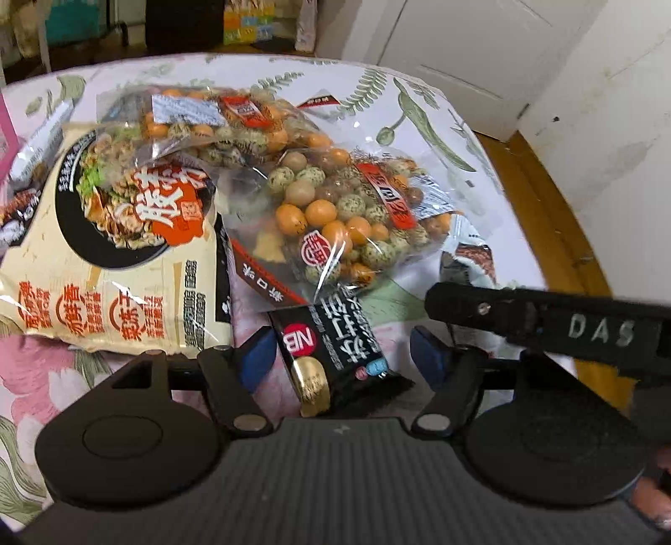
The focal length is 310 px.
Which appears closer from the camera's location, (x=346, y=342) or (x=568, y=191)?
(x=346, y=342)

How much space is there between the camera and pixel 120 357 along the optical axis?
0.427 feet

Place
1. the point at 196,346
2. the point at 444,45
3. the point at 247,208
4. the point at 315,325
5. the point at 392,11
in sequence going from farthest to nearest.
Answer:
the point at 444,45 → the point at 392,11 → the point at 247,208 → the point at 315,325 → the point at 196,346

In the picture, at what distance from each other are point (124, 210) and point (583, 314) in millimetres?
198

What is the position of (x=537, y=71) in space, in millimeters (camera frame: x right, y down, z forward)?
(930, -880, 1050)

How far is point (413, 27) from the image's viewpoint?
0.91 metres

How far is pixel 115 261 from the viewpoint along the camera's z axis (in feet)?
0.40

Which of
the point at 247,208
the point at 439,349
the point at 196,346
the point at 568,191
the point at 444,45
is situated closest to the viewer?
the point at 439,349

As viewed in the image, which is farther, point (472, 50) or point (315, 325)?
point (472, 50)

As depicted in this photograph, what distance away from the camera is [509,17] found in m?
0.83

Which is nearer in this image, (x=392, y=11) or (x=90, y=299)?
(x=90, y=299)

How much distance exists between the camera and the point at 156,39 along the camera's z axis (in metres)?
0.98

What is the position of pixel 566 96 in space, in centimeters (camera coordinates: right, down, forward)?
(107.1, -76.8, 102.8)

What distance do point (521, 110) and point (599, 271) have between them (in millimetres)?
871

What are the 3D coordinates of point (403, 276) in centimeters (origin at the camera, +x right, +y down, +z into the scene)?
(4.2, 1.2, 20.2)

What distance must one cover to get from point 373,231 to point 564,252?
137.3 cm

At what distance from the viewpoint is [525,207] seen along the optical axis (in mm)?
1191

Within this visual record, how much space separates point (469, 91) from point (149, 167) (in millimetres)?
1425

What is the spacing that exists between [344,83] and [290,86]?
69 millimetres

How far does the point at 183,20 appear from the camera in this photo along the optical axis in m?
0.95

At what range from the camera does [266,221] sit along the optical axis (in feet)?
0.58

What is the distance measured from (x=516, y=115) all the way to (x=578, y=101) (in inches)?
14.51

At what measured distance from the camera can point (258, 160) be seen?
181 mm
